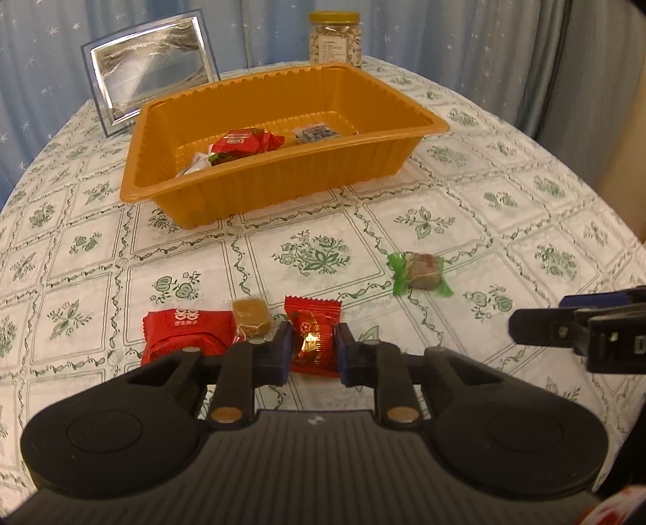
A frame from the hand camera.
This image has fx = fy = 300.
Q1. Estimate depth: the spot at pixel (526, 298).
A1. 18.0 cm

Q2. How far into the scene is the green-wrapped candy @ (419, 271), counting from the camera?
A2. 18.4 cm

Q3. Which is nearer to us in this shot, the small red candy packet @ (313, 333) or the brown caramel @ (250, 316)?
A3. the small red candy packet

Q4. Which is the more distant of the orange tray @ (278, 183) and the larger red packet @ (187, 333)?
A4. the orange tray

Q5. Measure the straight-line distance from the spot at pixel (407, 169) to the small red candy packet @ (313, 333).
A5. 21.4 cm

Q6. Q: distance between the orange tray @ (278, 183) and the spot at pixel (225, 361)?
A6. 16.6 cm

